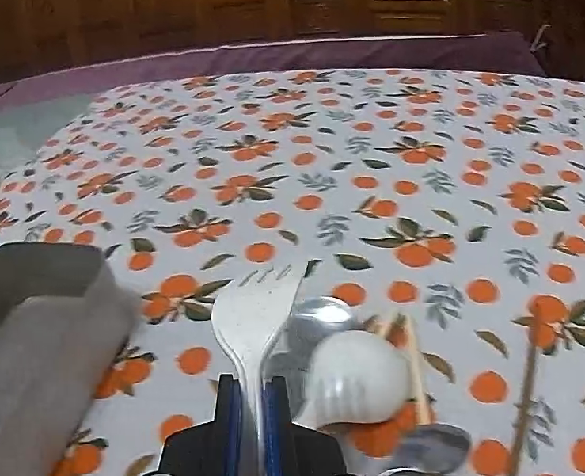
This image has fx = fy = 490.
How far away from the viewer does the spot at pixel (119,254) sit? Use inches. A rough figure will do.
15
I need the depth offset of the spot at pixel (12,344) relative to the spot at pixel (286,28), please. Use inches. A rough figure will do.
-37
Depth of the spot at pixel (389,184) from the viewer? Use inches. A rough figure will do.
16
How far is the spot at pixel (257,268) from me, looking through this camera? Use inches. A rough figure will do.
14
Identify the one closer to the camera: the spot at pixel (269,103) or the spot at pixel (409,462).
spot at pixel (409,462)
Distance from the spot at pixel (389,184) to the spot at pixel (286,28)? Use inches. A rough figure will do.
39
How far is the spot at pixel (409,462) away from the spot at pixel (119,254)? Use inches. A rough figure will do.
11
